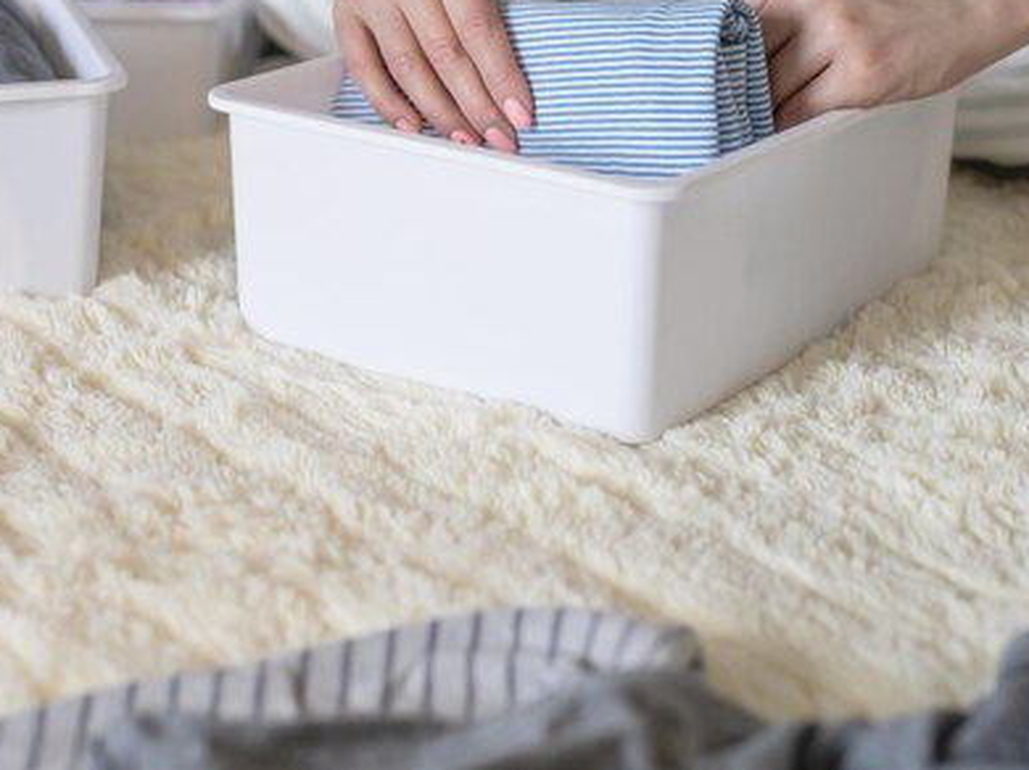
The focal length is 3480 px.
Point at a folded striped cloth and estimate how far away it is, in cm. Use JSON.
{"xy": [634, 83], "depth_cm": 173.5}
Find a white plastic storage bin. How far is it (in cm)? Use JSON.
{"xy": [571, 254], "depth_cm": 168.8}
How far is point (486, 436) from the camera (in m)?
1.712
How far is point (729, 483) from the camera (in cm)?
167.7
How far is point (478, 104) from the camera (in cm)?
178.1
